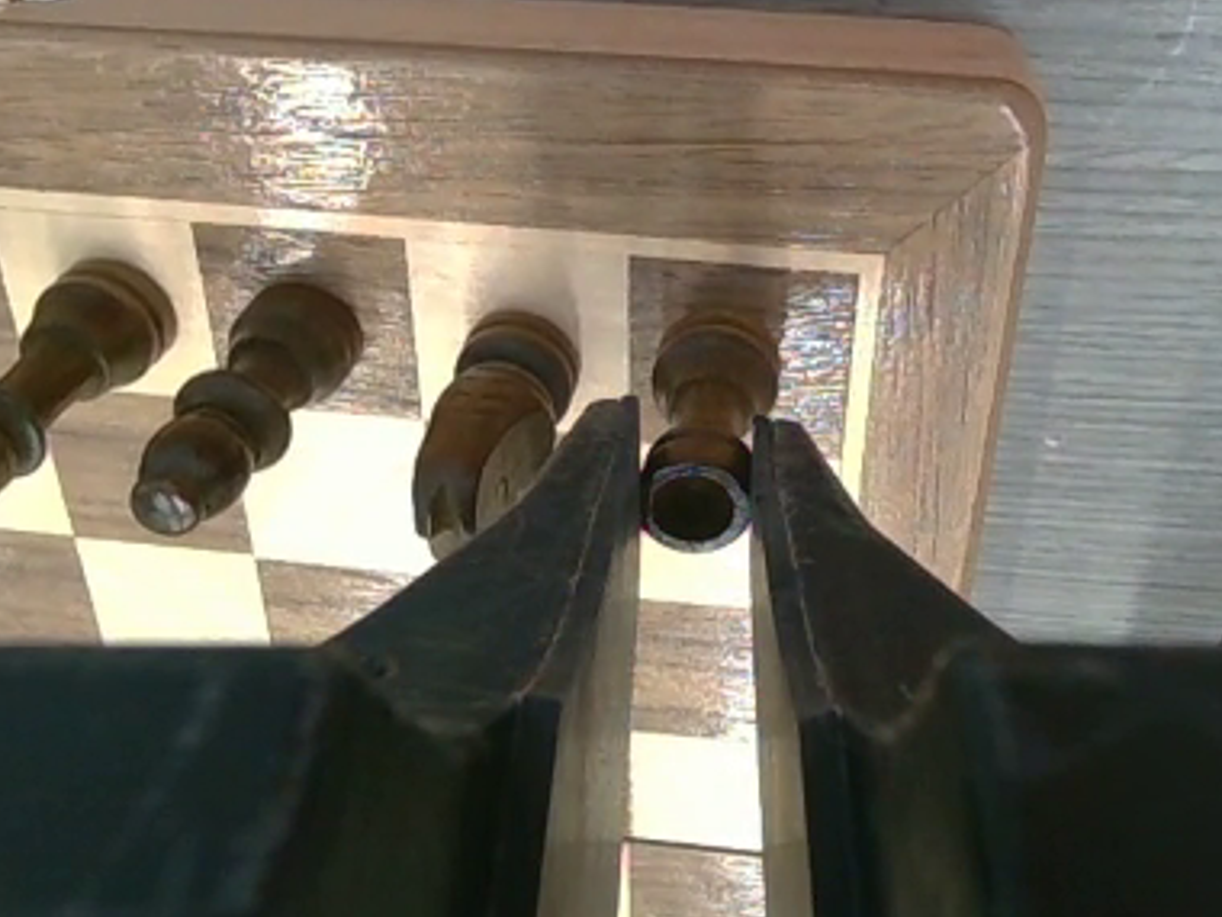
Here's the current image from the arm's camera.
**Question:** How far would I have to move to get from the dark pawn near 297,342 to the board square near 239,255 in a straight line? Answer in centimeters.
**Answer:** ~1.7cm

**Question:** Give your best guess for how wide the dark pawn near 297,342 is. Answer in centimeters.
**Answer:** ~1.4cm

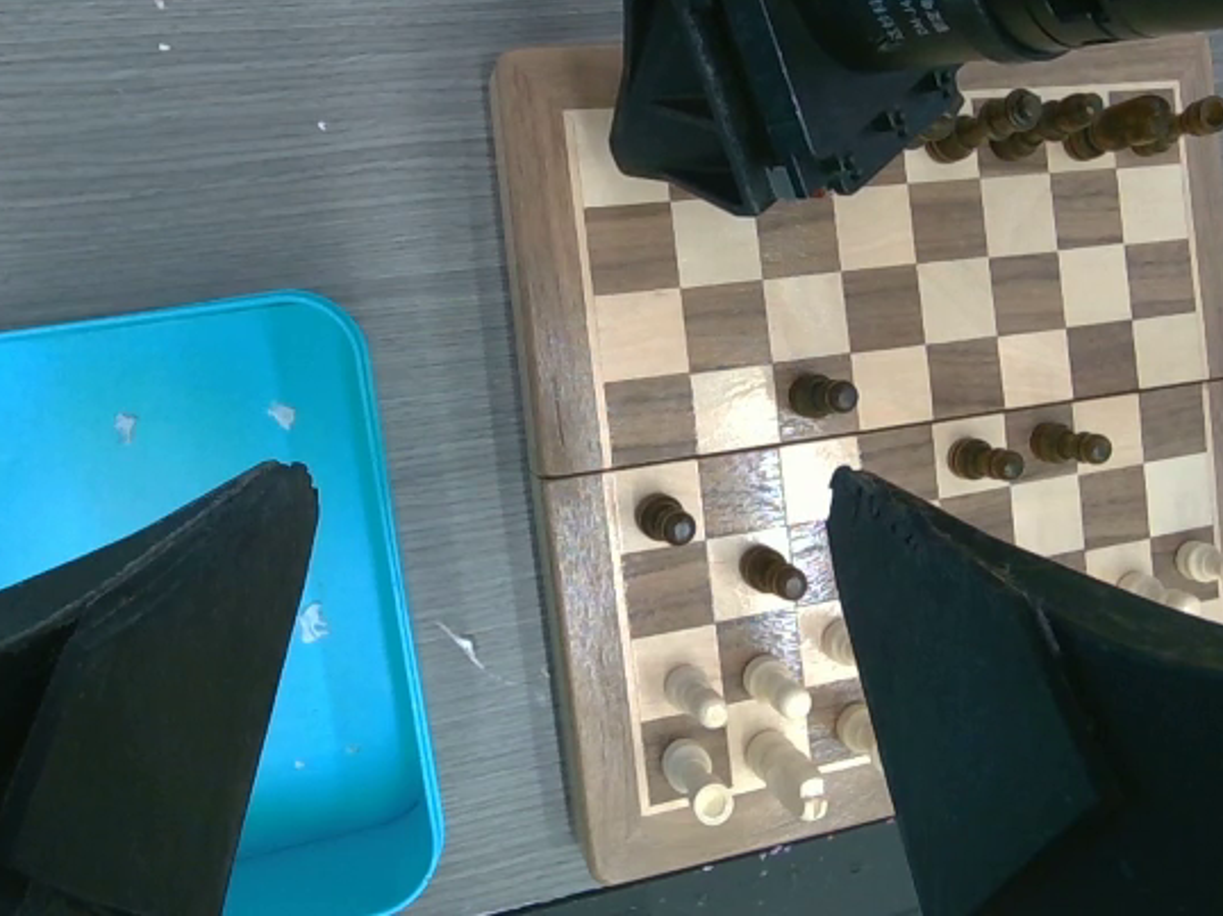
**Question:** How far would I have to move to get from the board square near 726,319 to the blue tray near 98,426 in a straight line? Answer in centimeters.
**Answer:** ~21.1cm

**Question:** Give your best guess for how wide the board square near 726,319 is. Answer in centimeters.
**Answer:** ~2.9cm

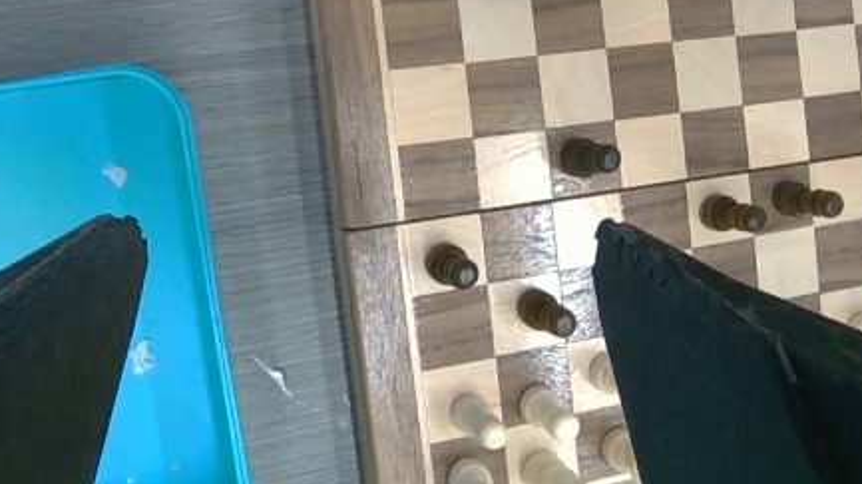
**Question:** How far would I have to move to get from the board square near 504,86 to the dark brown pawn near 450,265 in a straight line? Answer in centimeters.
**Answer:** ~7.3cm

